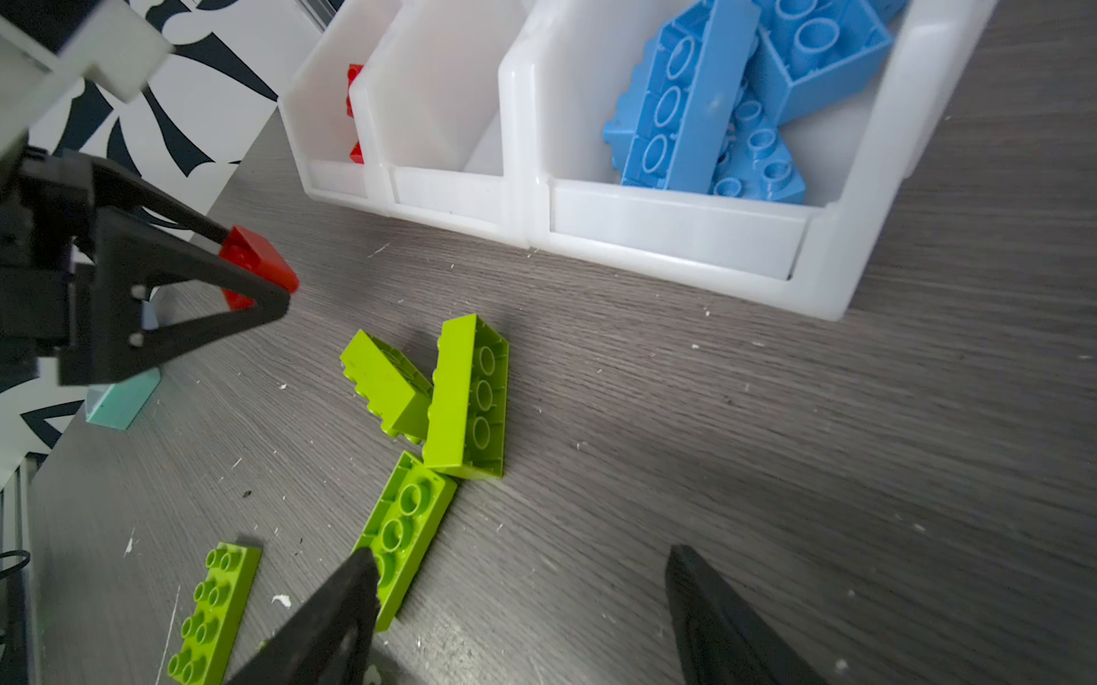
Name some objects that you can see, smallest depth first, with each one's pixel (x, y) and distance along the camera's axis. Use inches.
blue toy brick: [811, 56]; 5.2 in
blue toy brick: [692, 71]; 5.5 in
blue toy brick: [754, 162]; 5.8 in
green toy brick: [467, 411]; 6.1 in
blue toy brick: [619, 133]; 6.7 in
green toy brick: [399, 530]; 7.0 in
green toy brick: [395, 391]; 7.1 in
green toy brick: [208, 635]; 8.1 in
white plastic bin: [483, 118]; 10.8 in
white plastic bin: [321, 135]; 12.2 in

